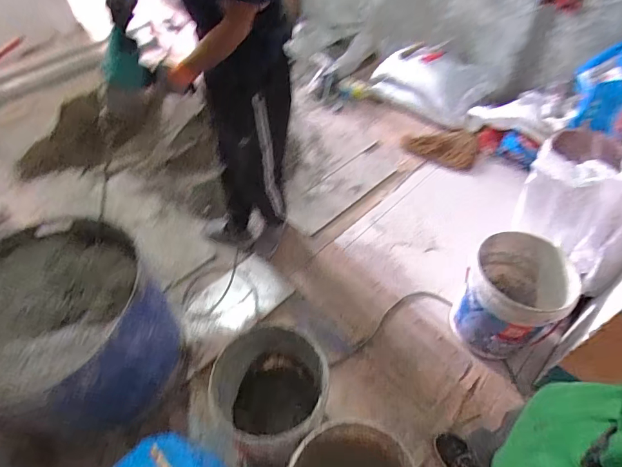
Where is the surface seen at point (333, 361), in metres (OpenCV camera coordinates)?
(0.078, 0.443, 1.370)

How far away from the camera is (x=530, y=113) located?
1648 millimetres

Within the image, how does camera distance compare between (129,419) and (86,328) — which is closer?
(86,328)

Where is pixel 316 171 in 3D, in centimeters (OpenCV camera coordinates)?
(2.8, -30.2, 193.6)

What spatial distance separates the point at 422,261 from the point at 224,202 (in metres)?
0.841

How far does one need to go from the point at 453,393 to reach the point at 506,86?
137.5 centimetres

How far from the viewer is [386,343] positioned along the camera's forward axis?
4.621 ft

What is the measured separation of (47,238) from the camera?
120.0cm

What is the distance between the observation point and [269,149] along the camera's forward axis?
4.243 ft

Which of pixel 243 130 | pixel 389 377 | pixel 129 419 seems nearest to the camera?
pixel 129 419

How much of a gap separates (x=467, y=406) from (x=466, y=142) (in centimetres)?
117.8

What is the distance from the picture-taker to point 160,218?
175.5 centimetres

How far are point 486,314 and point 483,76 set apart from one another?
3.794ft

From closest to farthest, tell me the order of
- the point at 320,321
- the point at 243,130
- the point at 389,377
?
the point at 389,377 → the point at 320,321 → the point at 243,130

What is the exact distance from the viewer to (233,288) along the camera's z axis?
154.2 centimetres

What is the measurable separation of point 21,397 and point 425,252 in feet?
4.513

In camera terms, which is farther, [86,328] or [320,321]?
[320,321]

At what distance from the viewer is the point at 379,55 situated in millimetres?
2188

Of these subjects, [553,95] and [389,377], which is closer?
[389,377]

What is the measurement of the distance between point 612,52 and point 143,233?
1.960 meters

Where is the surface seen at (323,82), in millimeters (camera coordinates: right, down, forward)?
(69, -849, 2218)

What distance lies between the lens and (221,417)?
0.961m

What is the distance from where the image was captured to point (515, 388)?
1.268 metres
